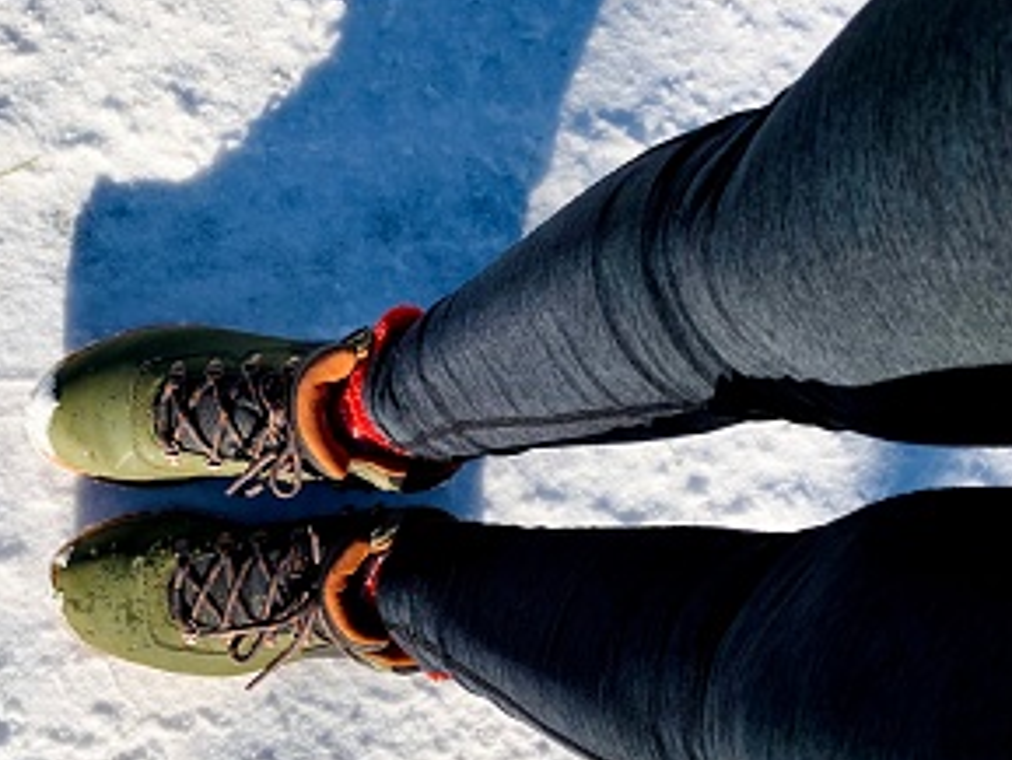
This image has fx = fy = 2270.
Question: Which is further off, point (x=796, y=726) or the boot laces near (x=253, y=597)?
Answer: boot laces near (x=253, y=597)

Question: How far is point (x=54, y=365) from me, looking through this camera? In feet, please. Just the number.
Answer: 4.9

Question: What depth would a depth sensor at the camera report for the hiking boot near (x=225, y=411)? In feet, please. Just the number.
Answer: 4.7

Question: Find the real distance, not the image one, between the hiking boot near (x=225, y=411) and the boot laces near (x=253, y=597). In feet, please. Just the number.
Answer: 0.4

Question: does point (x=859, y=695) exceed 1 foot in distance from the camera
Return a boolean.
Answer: True

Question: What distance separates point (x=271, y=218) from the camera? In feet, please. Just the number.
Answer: 5.1

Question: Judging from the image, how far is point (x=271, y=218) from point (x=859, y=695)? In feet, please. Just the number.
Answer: 2.4

